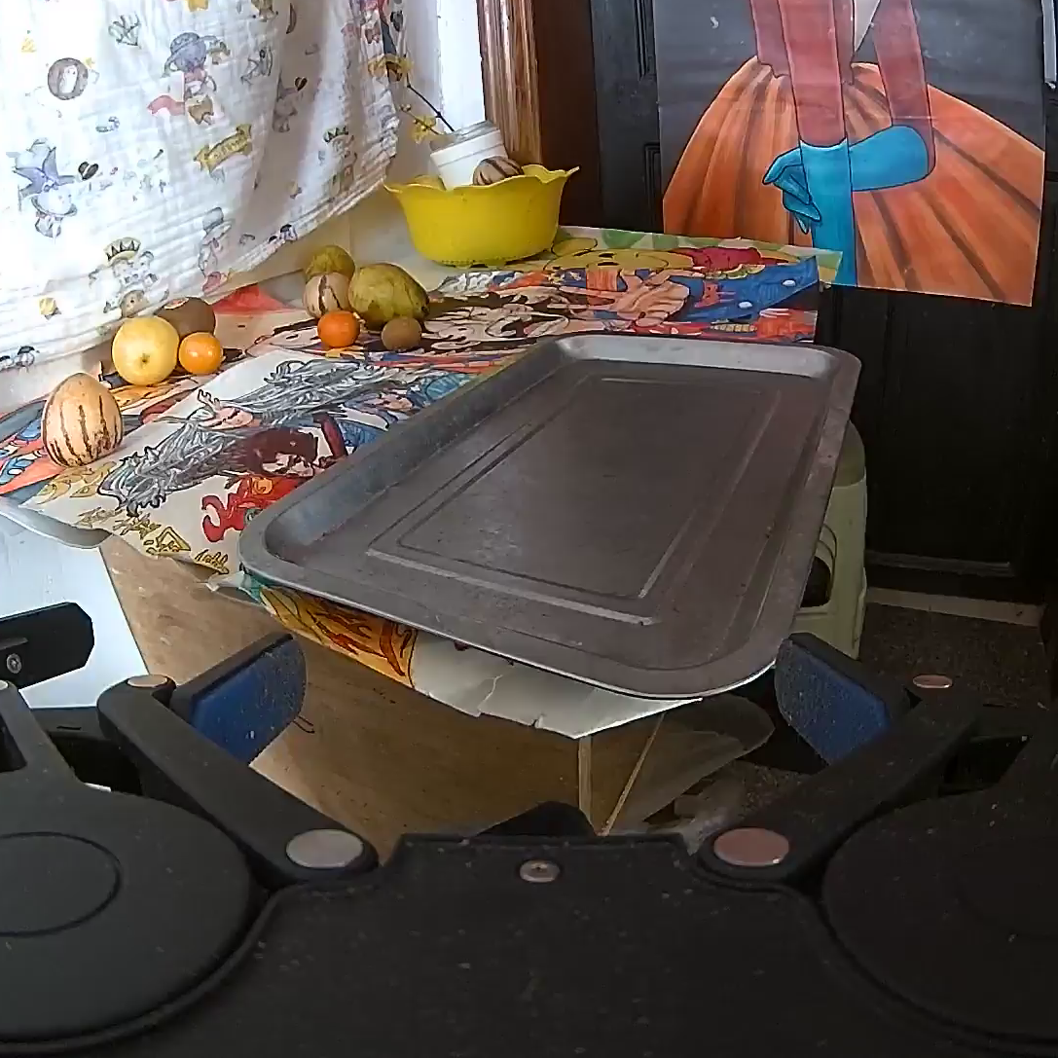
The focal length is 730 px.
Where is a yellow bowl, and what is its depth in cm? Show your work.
Pixel: (507, 221)
Edge pixels: (409, 228), (559, 209)
Size in pixels = √((559 - 409)² + (228 - 209)²) = 151 px
Real size ≈ 16.8 cm
Depth = focal length · real size / size in pixels = 730 · 16.8 / 151 = 81.2 cm
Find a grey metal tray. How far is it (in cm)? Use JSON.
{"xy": [609, 515], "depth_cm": 29.1}
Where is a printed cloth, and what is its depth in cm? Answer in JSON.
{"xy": [69, 50], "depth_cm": 39.2}
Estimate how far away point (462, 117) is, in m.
0.904
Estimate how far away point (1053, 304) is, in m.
0.891
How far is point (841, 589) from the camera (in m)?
0.940
